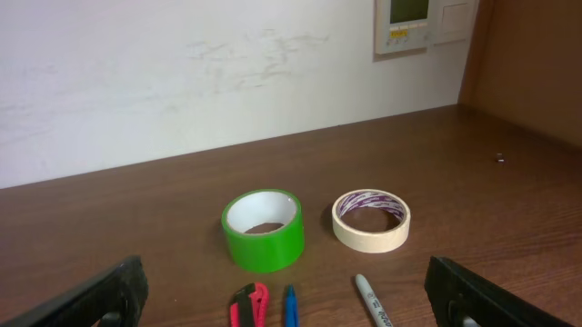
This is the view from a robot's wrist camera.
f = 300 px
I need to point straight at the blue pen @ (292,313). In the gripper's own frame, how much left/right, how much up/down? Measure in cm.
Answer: 0.3 centimeters right; 16.1 centimeters down
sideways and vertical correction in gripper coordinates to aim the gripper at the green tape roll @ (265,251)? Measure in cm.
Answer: 2.4 centimeters left; 13.8 centimeters down
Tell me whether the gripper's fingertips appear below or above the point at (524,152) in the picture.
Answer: below
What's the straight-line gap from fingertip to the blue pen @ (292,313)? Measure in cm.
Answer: about 19.6 centimeters
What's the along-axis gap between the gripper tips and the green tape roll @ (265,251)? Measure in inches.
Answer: about 6.6 inches
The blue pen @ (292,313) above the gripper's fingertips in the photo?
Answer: no
